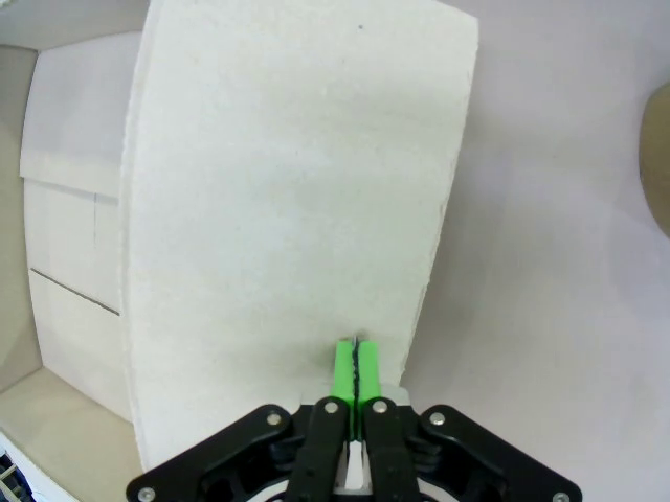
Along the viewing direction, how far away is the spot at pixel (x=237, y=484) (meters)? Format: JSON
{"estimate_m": 0.086}
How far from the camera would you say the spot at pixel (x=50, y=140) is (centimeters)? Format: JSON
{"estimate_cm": 24.3}
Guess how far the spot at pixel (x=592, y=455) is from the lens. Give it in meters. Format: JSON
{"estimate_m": 0.211}
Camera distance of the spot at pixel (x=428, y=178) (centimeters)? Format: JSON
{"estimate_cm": 12.5}
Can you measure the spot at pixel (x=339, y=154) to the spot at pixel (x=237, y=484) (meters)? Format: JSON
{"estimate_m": 0.106}
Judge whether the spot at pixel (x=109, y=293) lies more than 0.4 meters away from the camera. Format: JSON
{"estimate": false}
